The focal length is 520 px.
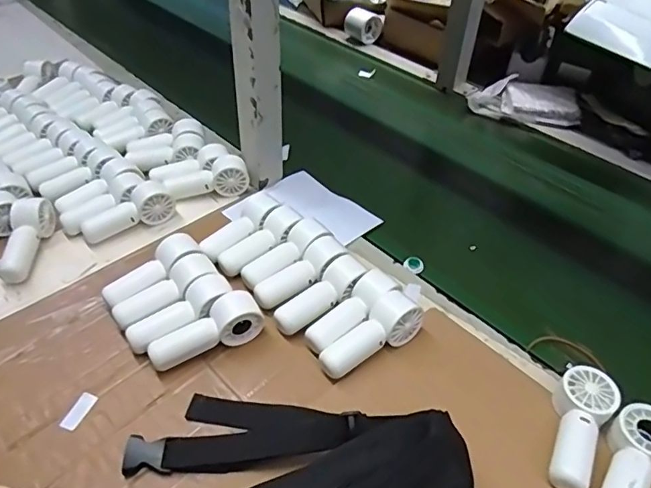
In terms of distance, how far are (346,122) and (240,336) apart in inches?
26.58

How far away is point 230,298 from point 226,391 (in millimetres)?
89

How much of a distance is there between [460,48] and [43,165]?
2.248 feet

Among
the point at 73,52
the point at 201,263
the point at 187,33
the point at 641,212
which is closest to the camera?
the point at 201,263

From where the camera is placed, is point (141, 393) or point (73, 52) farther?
point (73, 52)

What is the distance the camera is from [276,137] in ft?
2.209

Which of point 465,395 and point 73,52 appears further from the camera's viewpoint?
point 73,52

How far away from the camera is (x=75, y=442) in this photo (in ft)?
1.450

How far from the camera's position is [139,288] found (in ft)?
1.739

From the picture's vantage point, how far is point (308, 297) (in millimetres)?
533

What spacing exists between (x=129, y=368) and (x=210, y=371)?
7.9cm

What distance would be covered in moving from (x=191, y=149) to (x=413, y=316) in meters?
0.387

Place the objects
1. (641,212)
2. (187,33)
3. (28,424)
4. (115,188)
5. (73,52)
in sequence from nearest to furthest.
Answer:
(28,424)
(115,188)
(641,212)
(73,52)
(187,33)

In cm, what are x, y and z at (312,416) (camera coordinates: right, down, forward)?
(-1.1, 15.1, 45.3)

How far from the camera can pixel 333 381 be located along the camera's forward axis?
1.600 ft

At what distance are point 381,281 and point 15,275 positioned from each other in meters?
0.394

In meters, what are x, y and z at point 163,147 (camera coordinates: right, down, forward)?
(-0.225, -0.135, 0.717)

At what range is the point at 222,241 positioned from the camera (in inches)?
23.24

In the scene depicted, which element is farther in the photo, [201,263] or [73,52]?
[73,52]

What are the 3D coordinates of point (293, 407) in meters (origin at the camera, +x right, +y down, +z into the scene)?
(-0.028, 0.146, 0.461)

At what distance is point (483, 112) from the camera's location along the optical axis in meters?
0.891

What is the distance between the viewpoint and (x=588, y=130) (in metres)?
0.843

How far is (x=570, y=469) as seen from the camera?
0.409 metres
